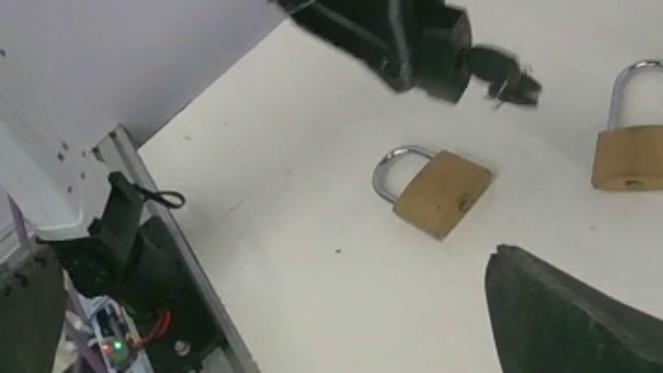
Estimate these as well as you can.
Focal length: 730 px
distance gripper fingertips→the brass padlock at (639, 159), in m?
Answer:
About 0.42 meters.
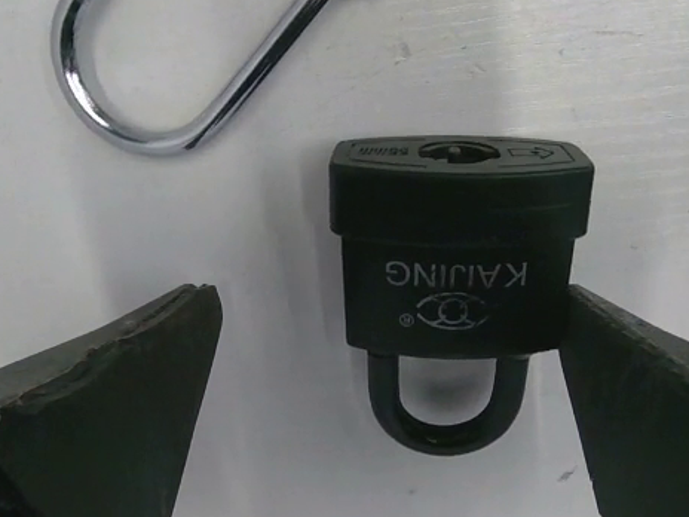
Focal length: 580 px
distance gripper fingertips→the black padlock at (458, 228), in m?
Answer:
About 0.03 meters.
